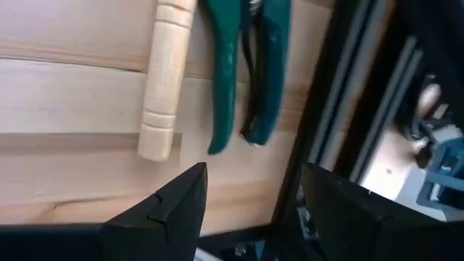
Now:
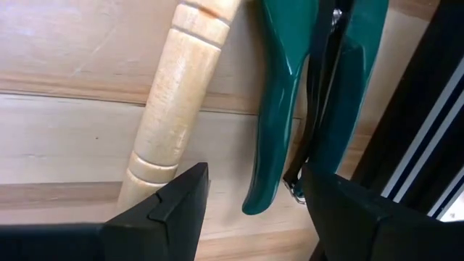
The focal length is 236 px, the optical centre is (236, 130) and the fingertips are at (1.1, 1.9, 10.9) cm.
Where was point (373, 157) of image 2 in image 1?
[308, 118]
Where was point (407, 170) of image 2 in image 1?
[328, 130]
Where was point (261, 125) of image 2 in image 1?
[215, 88]
